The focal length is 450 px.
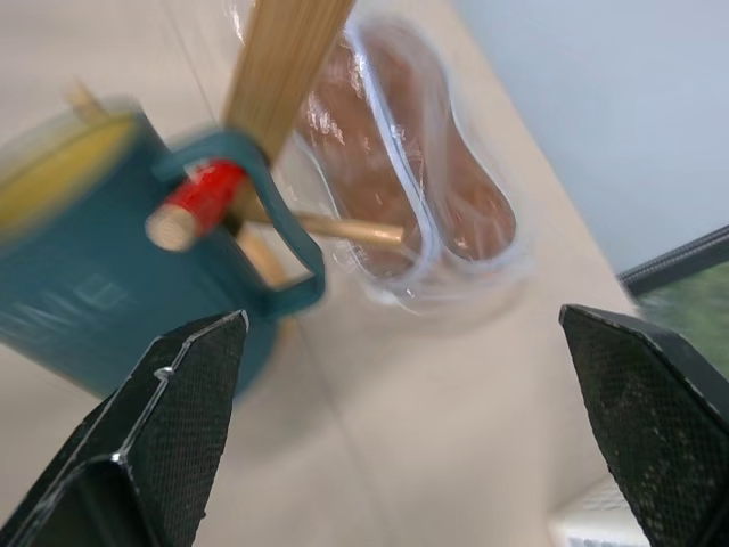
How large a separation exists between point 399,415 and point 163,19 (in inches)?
14.44

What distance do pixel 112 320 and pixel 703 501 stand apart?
0.454 ft

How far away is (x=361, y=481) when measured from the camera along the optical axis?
27.4cm

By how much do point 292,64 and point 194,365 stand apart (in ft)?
0.276

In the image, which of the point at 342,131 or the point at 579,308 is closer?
the point at 579,308

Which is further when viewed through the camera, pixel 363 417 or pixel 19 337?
pixel 363 417

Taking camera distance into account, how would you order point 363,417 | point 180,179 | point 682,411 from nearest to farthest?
point 682,411 → point 180,179 → point 363,417

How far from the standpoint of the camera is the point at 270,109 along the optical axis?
129 millimetres

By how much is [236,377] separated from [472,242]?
218 millimetres

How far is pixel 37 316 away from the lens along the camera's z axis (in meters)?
0.121

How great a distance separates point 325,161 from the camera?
31.6cm

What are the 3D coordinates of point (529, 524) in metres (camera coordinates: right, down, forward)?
(0.117, 0.173, 0.306)

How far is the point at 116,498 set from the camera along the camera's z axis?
0.186 ft

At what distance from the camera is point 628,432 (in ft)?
0.248

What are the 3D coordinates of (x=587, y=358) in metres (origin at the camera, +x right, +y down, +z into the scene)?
(0.046, 0.017, 0.090)

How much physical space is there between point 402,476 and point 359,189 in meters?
0.190

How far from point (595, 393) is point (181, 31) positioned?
41.3 centimetres

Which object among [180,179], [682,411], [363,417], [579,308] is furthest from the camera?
[363,417]

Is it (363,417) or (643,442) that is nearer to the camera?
(643,442)

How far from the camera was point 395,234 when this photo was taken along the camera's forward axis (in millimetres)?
199

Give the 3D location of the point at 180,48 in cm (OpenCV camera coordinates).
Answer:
(-14.6, -18.4, 36.4)

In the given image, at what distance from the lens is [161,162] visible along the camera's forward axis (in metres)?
0.130

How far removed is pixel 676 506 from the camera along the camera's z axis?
0.065 meters
